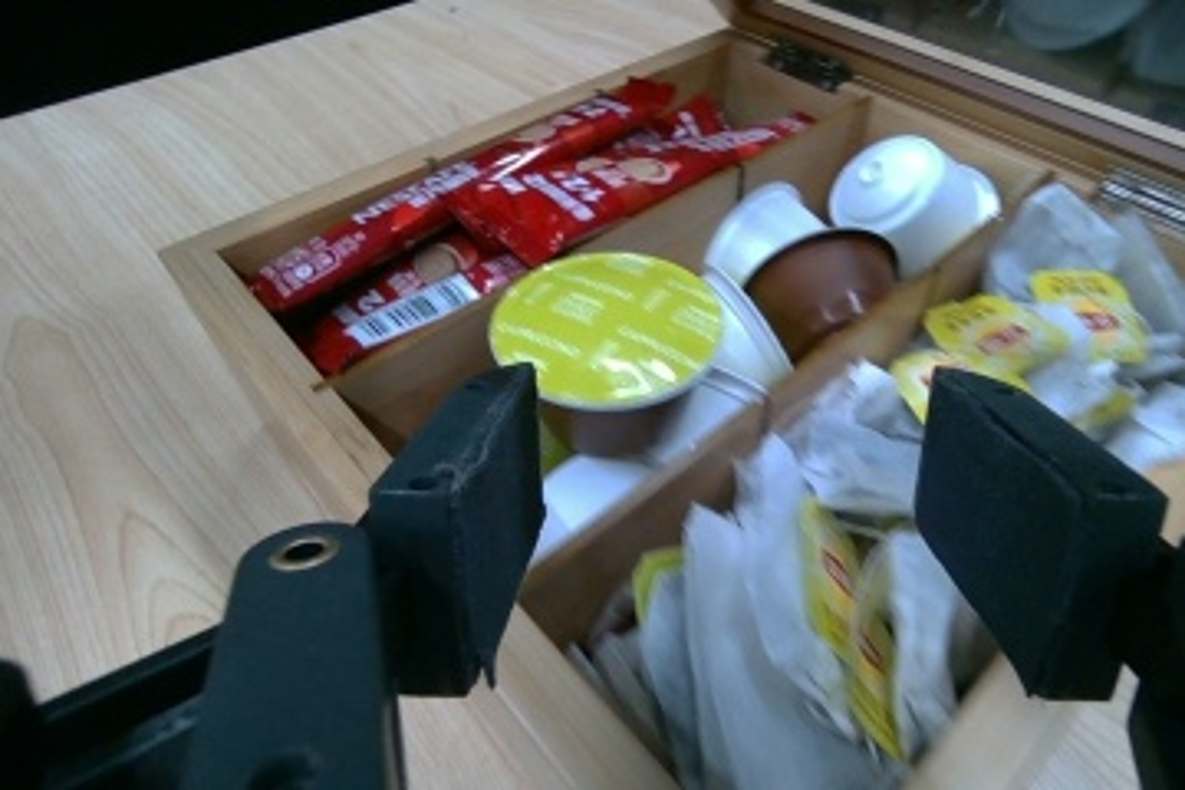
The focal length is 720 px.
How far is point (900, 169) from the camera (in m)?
0.22
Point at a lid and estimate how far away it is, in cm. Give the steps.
Position in the image: (610, 320)
Edge pixels: (492, 332), (722, 332)
Apparent size = 722 - 492 = 230 px
True size ≈ 5.2 cm
Depth = focal length * true size / apparent size = 720 * 5.2 / 230 = 16.3 cm
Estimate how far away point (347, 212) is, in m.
0.21
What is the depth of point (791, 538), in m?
0.14
